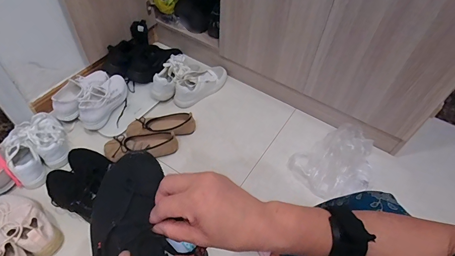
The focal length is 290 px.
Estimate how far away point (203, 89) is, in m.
1.121
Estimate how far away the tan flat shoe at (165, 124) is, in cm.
101.9
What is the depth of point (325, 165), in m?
0.897
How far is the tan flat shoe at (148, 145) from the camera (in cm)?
97.7
